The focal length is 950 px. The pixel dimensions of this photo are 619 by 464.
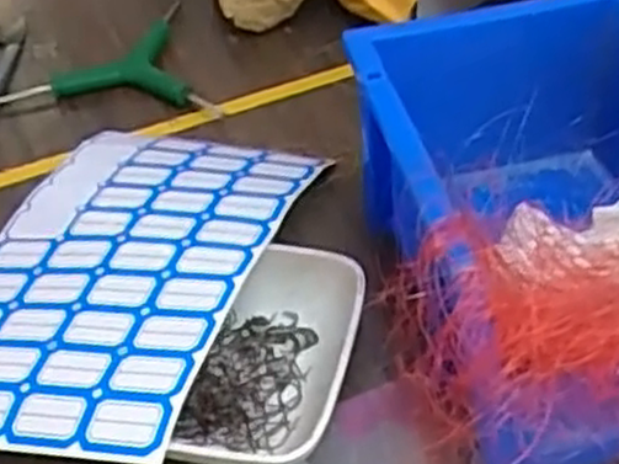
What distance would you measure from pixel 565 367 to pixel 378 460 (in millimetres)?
86

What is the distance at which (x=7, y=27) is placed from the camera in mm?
570

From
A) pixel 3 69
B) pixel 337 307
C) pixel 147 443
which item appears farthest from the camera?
pixel 3 69

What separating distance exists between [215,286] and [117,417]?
6.3 centimetres

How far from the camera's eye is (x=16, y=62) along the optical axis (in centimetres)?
54.9

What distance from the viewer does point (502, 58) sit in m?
0.40

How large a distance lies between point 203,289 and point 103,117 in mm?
183

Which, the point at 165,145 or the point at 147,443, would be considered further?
the point at 165,145

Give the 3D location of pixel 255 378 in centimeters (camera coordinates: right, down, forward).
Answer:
(-2.0, 5.3, 34.7)

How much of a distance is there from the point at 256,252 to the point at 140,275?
0.146ft

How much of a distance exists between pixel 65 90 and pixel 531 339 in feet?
1.11

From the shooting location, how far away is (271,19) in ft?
1.76

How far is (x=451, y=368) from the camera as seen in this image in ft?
0.87

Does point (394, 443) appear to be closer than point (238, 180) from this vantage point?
Yes

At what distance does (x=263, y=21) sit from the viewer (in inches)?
21.13

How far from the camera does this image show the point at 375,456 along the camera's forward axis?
0.32m

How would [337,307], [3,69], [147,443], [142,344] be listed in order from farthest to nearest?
1. [3,69]
2. [337,307]
3. [142,344]
4. [147,443]

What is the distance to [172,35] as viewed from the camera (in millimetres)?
543

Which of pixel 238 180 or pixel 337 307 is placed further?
pixel 238 180

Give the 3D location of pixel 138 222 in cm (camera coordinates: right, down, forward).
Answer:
(-7.0, -0.4, 38.9)

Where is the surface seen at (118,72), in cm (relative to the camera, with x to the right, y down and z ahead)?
(-10.2, -8.5, 51.2)

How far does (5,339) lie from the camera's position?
34.9 centimetres

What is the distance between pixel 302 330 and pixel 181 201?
0.265ft
